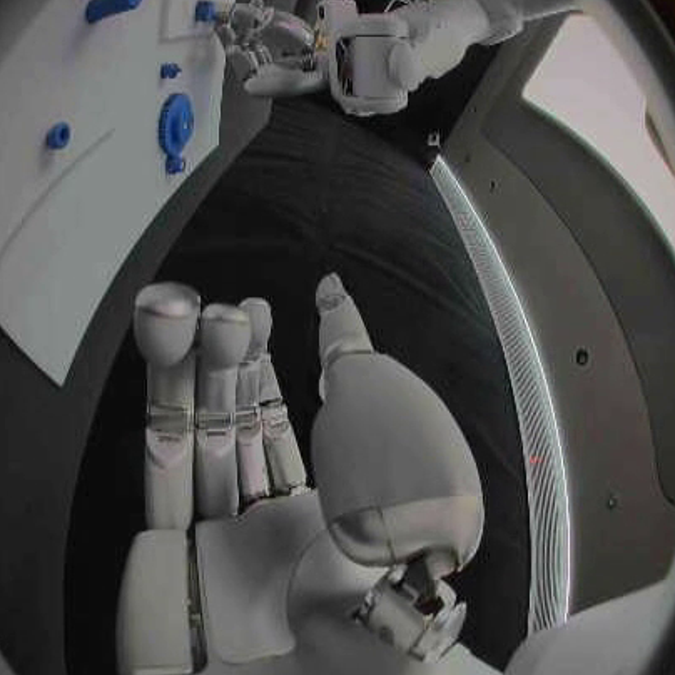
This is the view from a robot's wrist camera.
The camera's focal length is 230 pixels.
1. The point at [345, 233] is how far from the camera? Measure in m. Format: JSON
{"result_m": 1.087}
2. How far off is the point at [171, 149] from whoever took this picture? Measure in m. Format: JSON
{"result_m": 0.181}
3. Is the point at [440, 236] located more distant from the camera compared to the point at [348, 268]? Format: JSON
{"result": true}
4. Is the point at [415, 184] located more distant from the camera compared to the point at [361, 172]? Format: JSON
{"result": true}
